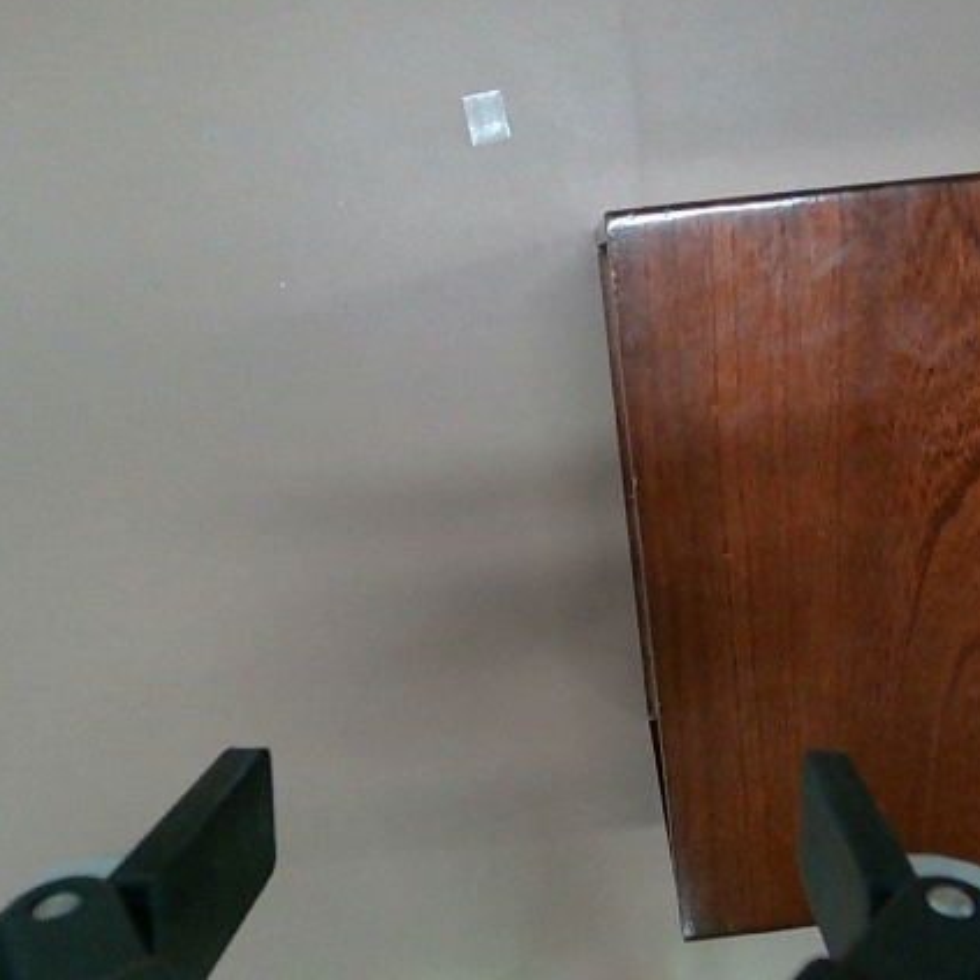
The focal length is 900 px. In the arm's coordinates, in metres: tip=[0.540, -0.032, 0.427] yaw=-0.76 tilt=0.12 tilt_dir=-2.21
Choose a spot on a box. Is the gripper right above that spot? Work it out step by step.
Box: at (934, 540)
Where the gripper would land: (569, 391)
Offset right in the picture ≈ 0.162 m
Offset up in the picture ≈ -0.037 m
Picture right, in the arm's axes = (cos(yaw), sin(yaw)) = (cos(-0.76), sin(-0.76)) = (0.725, -0.689)
Picture up, in the arm's axes = (-sin(yaw), cos(yaw)) = (0.689, 0.725)
Move = offset right × picture right + offset up × picture up = 0.162 × (0.725, -0.689) + (-0.037) × (0.689, 0.725) = (0.092, -0.138) m
New position = tip + move = (0.540, -0.032) + (0.092, -0.138) = (0.632, -0.170) m
Distance to move = √(0.092² + (-0.138)²) = 0.166 m
Lined up (within 0.02 m)? 0.166 ≥ 0.02, so no
